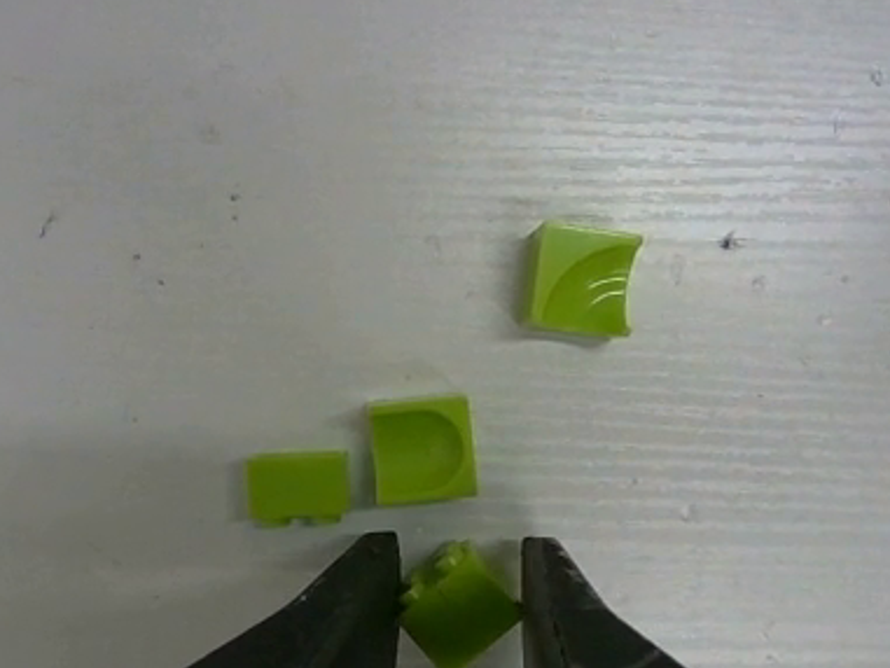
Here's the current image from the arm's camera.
[request] Suppose the square lime brick seen at (288,484) gets nudged to the left in the picture; would it end up more centred?
A. yes B. no
[reply] B
[request] Is the square lime brick seen at (288,484)'s center x pixel coordinate less than the curved lime brick seen at (423,437)'s?
A. yes B. no
[reply] A
